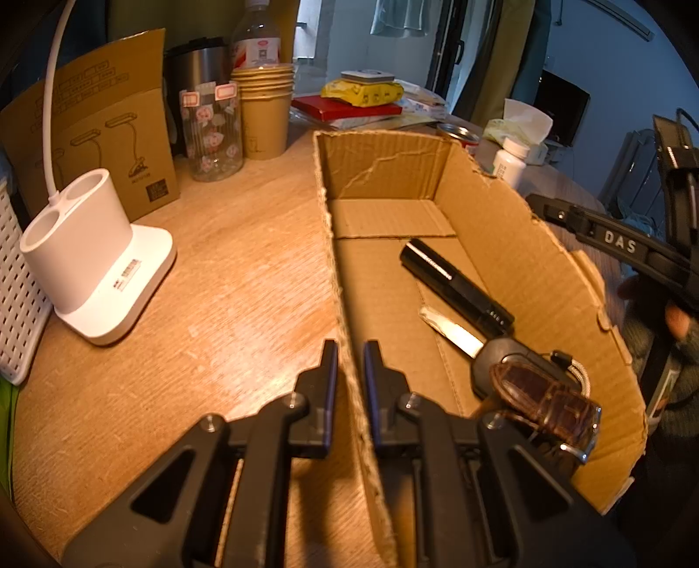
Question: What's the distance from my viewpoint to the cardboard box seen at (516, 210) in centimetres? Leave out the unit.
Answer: 15

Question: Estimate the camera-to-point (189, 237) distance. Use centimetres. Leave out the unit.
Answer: 19

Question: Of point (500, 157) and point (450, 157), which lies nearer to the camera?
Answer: point (450, 157)

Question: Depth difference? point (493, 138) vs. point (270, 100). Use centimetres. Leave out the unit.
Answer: 22

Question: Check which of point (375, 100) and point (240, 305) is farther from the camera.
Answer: point (375, 100)

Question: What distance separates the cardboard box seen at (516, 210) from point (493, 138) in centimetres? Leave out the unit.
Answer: 44

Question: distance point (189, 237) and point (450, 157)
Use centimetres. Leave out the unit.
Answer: 23

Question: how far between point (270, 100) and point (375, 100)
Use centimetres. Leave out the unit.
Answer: 22

